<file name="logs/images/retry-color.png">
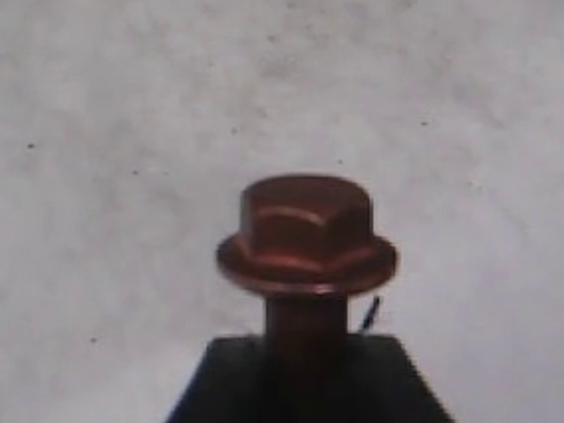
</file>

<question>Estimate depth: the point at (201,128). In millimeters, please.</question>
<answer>284</answer>
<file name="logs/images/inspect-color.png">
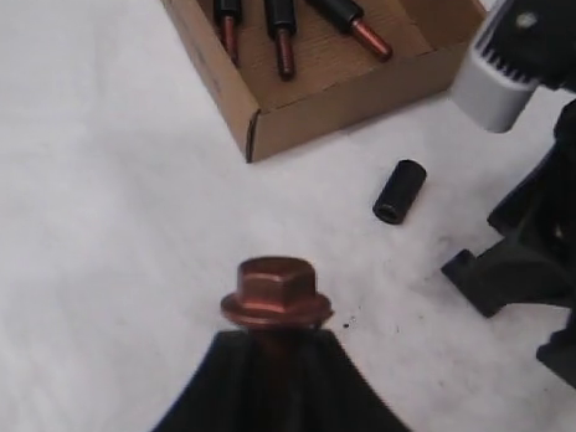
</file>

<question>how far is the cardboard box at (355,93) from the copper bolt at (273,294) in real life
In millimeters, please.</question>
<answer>248</answer>
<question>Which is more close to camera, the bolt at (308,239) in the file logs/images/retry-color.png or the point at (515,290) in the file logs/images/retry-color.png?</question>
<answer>bolt at (308,239) in the file logs/images/retry-color.png</answer>
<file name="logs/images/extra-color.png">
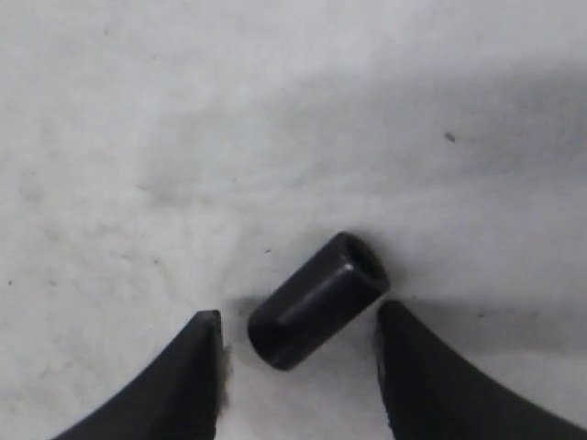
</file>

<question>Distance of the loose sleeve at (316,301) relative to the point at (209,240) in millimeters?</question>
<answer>31</answer>
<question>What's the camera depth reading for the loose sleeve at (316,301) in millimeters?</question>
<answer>104</answer>
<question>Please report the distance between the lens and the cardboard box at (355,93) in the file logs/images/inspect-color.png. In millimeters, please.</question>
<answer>338</answer>
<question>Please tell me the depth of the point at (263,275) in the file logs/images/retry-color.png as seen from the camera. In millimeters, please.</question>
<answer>103</answer>
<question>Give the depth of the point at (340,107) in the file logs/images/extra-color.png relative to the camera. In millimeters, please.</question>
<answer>97</answer>
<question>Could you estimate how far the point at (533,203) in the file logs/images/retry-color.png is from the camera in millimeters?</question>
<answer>304</answer>
